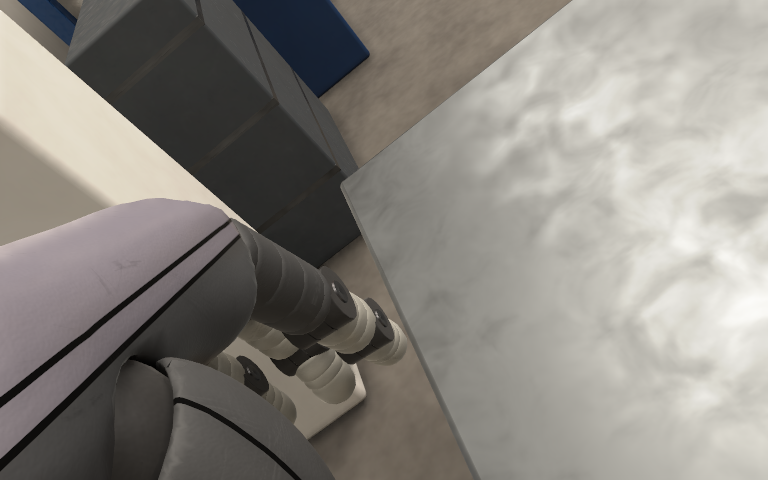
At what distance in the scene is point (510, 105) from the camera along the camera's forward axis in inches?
29.73

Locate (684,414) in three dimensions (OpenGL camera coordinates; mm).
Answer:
(203, -118, -444)

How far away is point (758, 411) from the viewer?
0.419 metres

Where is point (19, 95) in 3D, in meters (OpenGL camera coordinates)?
(-0.679, 0.269, -1.225)

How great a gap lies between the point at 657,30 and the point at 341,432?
4.515 feet

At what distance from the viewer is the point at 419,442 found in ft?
5.297

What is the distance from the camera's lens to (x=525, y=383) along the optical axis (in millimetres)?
528

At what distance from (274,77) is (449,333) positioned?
67.94 inches

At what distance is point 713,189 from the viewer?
535 mm

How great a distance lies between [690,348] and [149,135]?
5.490 feet

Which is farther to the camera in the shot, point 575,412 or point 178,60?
point 178,60

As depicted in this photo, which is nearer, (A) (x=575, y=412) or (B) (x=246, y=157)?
(A) (x=575, y=412)

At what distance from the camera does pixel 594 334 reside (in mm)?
519

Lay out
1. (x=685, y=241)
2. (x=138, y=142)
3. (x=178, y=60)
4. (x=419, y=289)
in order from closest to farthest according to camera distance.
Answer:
(x=685, y=241) → (x=419, y=289) → (x=138, y=142) → (x=178, y=60)

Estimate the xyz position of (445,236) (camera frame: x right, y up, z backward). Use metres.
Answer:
(0.064, 0.004, -0.687)

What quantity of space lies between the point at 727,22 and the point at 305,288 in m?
0.639

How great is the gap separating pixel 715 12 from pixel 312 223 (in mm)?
1622

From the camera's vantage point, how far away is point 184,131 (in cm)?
186.7

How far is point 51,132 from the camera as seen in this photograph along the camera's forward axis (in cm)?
123.7

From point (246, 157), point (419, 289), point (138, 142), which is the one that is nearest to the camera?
point (419, 289)

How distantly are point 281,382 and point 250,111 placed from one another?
0.774m

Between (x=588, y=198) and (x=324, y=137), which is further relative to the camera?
(x=324, y=137)

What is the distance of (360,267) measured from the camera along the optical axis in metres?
2.151
